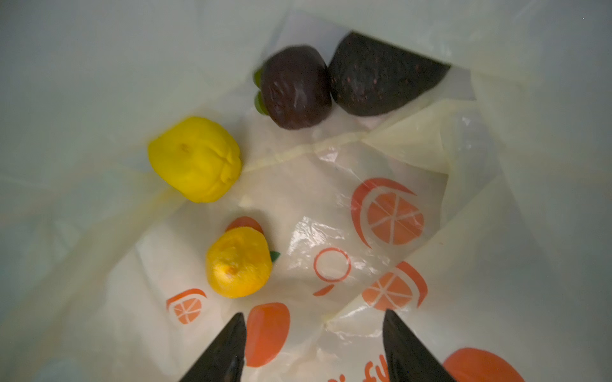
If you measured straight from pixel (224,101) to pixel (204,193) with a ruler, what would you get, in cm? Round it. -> I get 10 cm.
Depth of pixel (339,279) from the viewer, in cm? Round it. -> I'd estimate 19 cm.
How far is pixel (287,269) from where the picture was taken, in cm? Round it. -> 20 cm.
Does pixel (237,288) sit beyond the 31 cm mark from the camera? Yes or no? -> No.
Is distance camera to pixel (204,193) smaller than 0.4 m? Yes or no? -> Yes.
